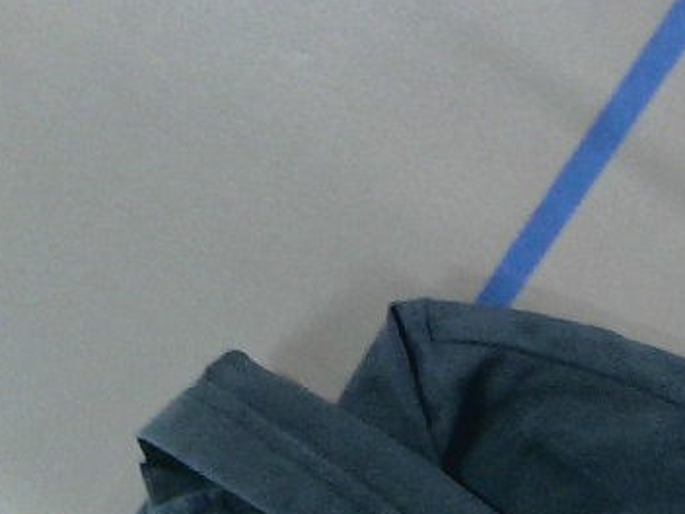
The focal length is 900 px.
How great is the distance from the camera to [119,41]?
29.4cm

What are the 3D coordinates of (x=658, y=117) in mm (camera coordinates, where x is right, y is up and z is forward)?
(89, 40, 249)

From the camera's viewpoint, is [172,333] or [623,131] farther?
[172,333]

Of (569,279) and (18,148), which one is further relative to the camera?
(18,148)

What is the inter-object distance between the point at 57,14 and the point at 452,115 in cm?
13.3

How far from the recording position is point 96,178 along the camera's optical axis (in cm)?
30.2

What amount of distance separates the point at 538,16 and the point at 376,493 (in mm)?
146

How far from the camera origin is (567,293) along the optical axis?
261 millimetres

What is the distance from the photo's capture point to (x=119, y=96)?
295 mm

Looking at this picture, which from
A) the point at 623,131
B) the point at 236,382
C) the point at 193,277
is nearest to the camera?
the point at 623,131

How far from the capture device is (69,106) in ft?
0.99

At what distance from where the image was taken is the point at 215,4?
0.940 feet

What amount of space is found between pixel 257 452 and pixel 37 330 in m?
0.10

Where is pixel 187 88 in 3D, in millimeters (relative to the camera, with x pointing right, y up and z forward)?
(-48, 53, 290)

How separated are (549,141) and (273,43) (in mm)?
90

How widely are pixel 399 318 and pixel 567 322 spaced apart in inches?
1.97

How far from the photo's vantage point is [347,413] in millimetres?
268

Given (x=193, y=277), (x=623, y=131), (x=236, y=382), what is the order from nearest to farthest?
(x=623, y=131) < (x=236, y=382) < (x=193, y=277)

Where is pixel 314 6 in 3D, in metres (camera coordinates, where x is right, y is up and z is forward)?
(-0.008, 0.076, 0.278)

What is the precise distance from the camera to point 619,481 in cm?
25.4

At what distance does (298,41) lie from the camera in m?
0.28

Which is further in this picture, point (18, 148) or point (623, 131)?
point (18, 148)
